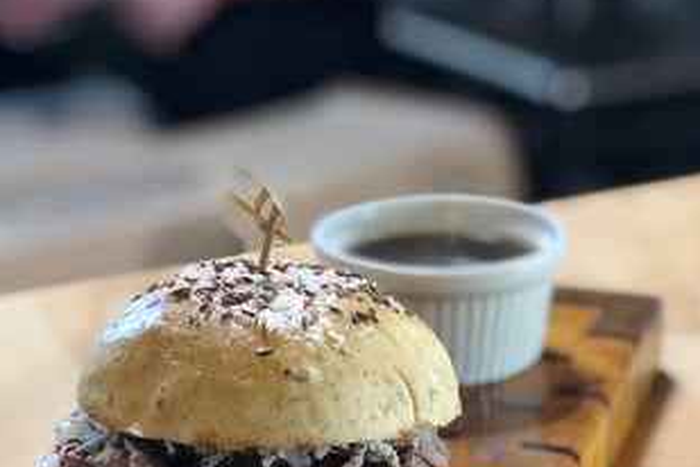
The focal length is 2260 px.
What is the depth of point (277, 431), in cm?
61.4
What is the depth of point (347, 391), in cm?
62.3
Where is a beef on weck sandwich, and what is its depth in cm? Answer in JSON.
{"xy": [257, 445], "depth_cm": 61.4}
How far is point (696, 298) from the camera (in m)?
0.941
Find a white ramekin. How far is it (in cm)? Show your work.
Pixel: (467, 291)
Edges: (336, 211), (547, 320)
Span in pixels = sqrt((547 - 336)^2 + (320 - 211)^2) = 237 px
Actual span ≈ 8.3 cm
Depth = focal length * actual span / span in pixels = 2260 * 8.3 / 237 = 79.1 cm
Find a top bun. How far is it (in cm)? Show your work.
Pixel: (266, 363)
Edges: (89, 359), (451, 368)
Span in pixels = sqrt((451 - 89)^2 + (368 - 359)^2) = 362 px
Actual span ≈ 10.1 cm
Depth = focal length * actual span / span in pixels = 2260 * 10.1 / 362 = 63.1 cm
